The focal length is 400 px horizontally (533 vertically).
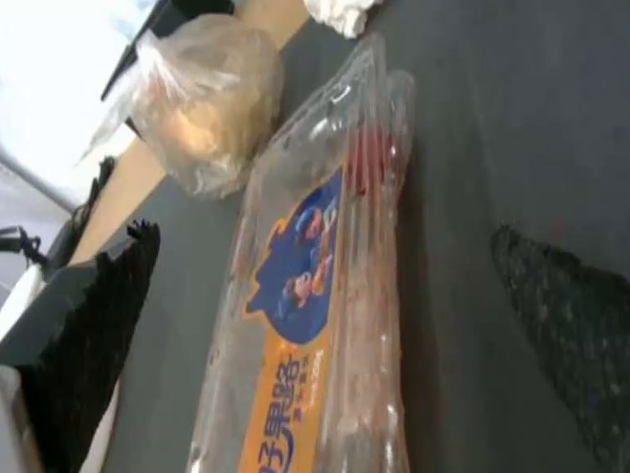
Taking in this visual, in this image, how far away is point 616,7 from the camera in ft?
0.525

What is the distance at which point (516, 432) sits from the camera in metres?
0.126

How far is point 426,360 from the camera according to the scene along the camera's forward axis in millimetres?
154

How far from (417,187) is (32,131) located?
915mm

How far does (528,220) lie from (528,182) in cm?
1.4

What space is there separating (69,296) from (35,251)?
886 millimetres

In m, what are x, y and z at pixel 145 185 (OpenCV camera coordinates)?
(-0.248, -0.056, 0.559)

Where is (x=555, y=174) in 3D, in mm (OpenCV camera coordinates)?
(88, -17, 150)

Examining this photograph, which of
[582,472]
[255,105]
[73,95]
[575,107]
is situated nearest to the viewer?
[582,472]

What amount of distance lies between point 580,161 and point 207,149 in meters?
0.234

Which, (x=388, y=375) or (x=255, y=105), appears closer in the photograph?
(x=388, y=375)

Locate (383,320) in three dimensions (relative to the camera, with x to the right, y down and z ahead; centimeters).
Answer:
(2.5, 2.4, 14.8)

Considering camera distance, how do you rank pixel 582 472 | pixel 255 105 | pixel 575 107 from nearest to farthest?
pixel 582 472
pixel 575 107
pixel 255 105

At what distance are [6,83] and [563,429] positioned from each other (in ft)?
3.171

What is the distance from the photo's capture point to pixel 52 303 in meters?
0.083

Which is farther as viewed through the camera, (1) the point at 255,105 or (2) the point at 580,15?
(1) the point at 255,105

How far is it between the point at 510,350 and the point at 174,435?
0.708 feet

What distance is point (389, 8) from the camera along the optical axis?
0.285 meters

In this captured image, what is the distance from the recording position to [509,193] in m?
0.161

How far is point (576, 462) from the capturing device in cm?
11.3

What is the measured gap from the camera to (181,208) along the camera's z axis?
42.0cm

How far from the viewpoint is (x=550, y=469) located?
11.6 cm

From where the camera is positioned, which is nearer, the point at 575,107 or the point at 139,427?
the point at 575,107
